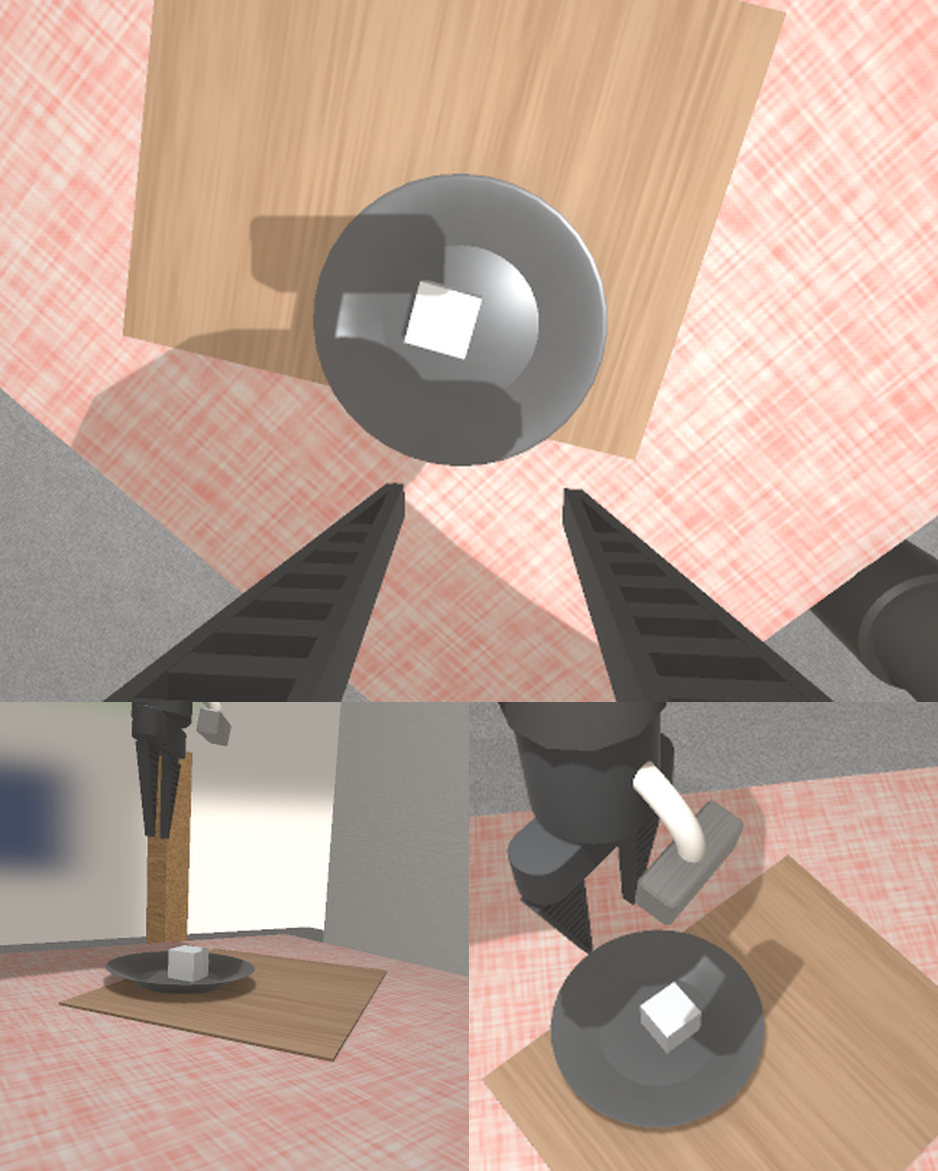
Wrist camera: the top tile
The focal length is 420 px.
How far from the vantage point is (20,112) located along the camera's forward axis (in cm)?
26.0

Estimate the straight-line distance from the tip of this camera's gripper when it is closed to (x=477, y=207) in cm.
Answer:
18.2

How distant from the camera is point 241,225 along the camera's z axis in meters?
0.27

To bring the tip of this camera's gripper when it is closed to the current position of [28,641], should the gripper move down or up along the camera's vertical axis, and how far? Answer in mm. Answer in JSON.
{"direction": "down", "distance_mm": 826}

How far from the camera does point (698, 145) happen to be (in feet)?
0.81

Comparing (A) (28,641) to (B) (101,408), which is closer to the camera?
(B) (101,408)

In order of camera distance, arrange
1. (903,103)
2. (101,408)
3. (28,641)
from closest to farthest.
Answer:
1. (903,103)
2. (101,408)
3. (28,641)

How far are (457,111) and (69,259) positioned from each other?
26.8cm

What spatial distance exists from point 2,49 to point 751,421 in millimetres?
521

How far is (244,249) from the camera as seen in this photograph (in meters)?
0.27

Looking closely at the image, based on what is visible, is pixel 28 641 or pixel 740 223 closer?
pixel 740 223

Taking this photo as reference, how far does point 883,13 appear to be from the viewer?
0.24 m

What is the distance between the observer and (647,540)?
297 millimetres

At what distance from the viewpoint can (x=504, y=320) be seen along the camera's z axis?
10.48 inches

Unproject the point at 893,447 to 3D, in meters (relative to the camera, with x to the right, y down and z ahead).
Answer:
(0.280, 0.064, 0.279)

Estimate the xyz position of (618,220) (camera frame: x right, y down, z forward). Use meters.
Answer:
(0.091, -0.080, 0.257)

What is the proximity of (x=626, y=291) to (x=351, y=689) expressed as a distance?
150.6 centimetres

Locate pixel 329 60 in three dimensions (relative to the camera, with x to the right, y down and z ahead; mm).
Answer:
(-82, -170, 247)

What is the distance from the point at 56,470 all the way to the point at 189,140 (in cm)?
139.5

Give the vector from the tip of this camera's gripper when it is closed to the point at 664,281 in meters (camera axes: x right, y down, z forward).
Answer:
(0.118, -0.083, 0.152)

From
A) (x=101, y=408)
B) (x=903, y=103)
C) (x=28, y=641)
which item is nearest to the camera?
(x=903, y=103)

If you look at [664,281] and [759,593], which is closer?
[664,281]

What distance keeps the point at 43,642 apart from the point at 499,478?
1.79 meters

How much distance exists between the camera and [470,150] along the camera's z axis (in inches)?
9.96

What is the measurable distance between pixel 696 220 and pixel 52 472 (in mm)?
1622

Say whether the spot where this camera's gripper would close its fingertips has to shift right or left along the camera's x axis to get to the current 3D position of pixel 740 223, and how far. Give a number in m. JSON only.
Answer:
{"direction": "right", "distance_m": 0.162}

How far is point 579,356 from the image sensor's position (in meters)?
0.26
